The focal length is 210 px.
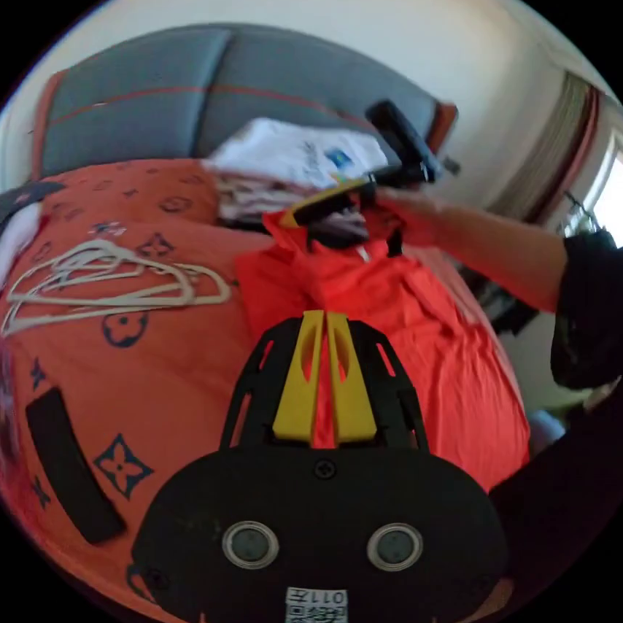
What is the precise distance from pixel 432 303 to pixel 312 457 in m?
0.45

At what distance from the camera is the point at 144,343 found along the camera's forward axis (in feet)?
0.62

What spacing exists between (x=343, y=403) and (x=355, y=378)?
12mm

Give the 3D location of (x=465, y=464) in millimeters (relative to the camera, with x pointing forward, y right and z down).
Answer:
(207, 236, 236)

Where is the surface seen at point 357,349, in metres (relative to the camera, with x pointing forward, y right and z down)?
(0.093, 0.021, 0.018)

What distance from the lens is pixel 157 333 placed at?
0.20 m

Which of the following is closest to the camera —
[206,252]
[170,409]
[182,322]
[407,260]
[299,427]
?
[299,427]

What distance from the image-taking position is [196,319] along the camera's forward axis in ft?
0.77

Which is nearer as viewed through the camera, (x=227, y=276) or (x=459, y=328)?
(x=227, y=276)

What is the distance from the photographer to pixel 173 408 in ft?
0.54

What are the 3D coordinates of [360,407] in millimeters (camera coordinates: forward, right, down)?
(69, 18, 35)

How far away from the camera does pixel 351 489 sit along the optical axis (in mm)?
41

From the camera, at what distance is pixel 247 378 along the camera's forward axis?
7.9 cm

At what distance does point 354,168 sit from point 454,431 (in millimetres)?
541

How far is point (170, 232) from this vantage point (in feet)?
0.99

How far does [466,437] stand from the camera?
0.780 ft

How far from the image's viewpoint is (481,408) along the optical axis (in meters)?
0.28

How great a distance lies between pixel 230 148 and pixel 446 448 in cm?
62.3

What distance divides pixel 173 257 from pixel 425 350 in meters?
0.45

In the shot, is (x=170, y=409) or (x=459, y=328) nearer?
(x=170, y=409)

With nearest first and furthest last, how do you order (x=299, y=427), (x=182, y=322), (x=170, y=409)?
(x=299, y=427), (x=170, y=409), (x=182, y=322)

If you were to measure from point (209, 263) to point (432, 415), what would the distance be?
408 mm
